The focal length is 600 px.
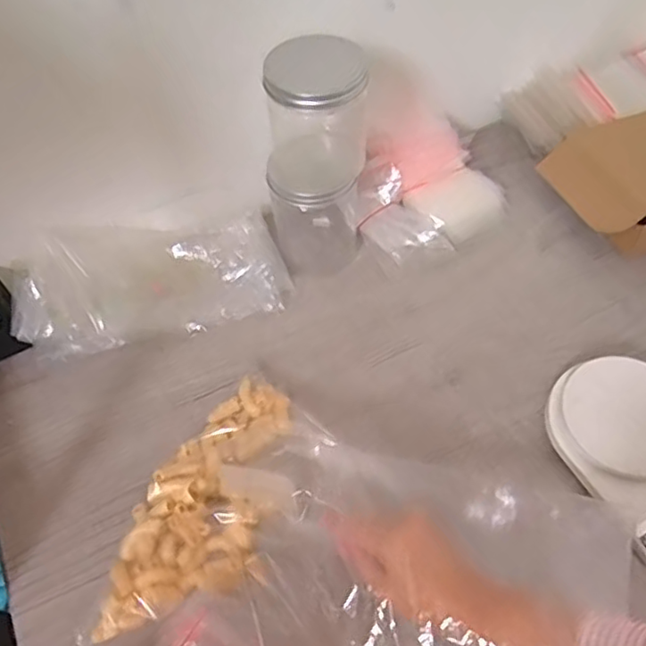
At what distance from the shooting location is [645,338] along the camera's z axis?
621mm

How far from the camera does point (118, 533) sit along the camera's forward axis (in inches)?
20.88

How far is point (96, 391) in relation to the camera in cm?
61.4

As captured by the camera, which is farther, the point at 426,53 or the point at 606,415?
the point at 426,53

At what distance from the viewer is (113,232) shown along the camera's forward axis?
2.142 ft

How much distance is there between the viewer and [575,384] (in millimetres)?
550

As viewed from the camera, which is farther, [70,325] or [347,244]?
[347,244]

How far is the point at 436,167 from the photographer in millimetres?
718

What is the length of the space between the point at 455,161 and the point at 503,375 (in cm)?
28.2

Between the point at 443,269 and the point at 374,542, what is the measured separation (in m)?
0.325

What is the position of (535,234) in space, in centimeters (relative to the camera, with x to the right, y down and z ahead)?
(24.7, -10.3, 69.9)

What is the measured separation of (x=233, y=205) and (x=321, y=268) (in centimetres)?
12.7

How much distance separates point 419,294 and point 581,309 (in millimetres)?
174

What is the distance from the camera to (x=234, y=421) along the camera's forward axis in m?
0.566

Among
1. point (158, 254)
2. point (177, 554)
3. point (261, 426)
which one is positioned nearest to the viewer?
point (177, 554)

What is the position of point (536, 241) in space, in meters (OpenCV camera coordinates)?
(0.246, -0.094, 0.695)

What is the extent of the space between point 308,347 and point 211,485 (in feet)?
0.578

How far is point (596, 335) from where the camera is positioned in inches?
24.90

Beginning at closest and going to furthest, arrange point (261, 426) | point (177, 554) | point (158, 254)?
point (177, 554) < point (261, 426) < point (158, 254)

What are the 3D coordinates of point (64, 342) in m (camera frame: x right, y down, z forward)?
(-0.265, 0.020, 0.618)

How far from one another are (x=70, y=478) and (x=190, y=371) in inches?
5.90

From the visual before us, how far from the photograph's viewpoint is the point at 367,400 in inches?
23.57

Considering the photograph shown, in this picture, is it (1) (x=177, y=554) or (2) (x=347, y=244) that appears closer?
(1) (x=177, y=554)
